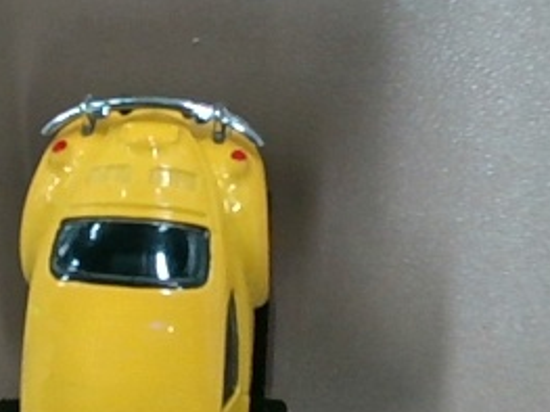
The range from the camera to the car at [134, 373] is 13 centimetres.
Pixel [57, 139] sits 14 centimetres from the camera.
Relative to the camera, pixel [371, 145] sits at a depth of 16 centimetres.
